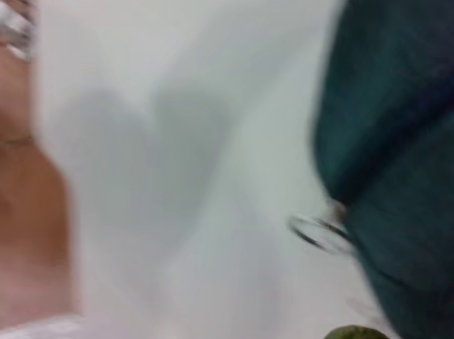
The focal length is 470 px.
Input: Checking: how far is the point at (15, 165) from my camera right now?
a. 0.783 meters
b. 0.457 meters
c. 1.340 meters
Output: c
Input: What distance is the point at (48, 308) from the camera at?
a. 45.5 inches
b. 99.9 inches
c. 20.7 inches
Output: a
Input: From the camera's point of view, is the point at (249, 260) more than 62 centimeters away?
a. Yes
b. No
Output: b
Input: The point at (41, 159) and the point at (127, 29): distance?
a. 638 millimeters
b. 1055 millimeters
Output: b
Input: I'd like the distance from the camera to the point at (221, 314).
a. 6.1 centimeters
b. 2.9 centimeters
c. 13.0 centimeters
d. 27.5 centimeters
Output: d
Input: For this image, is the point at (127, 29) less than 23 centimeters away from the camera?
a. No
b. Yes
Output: a
